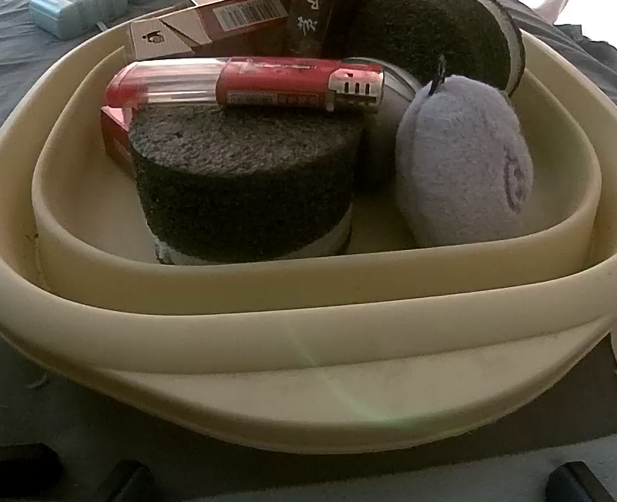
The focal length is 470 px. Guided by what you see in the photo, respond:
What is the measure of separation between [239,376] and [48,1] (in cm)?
45.1

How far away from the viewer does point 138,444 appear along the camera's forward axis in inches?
4.67

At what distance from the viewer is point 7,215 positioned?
0.12 m

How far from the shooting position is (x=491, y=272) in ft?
0.34

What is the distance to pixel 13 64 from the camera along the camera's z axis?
1.083 ft

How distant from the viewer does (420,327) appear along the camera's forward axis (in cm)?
8.2

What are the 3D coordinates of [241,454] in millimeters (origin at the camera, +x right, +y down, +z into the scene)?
(-18, 52, 117)

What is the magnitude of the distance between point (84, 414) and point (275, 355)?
0.266ft

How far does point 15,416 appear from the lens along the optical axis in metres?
0.12

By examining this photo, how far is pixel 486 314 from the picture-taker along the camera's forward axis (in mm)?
83

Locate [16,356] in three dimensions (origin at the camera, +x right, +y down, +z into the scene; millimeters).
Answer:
(-102, 32, 142)

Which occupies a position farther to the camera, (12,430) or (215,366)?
(12,430)

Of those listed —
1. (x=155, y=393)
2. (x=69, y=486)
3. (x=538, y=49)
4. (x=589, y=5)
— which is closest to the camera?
(x=155, y=393)

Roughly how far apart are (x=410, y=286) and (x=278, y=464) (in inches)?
2.26

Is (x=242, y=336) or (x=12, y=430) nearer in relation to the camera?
(x=242, y=336)

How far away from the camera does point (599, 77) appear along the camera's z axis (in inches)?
10.73

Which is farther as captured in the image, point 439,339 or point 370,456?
point 370,456

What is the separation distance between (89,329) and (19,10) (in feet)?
1.93

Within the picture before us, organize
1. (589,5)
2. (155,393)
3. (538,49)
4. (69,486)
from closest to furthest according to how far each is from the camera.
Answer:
1. (155,393)
2. (69,486)
3. (538,49)
4. (589,5)

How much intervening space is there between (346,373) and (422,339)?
15mm

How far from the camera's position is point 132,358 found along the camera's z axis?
0.08 meters

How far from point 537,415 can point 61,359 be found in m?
0.12

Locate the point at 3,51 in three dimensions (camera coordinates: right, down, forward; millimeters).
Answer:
(-287, -201, 358)
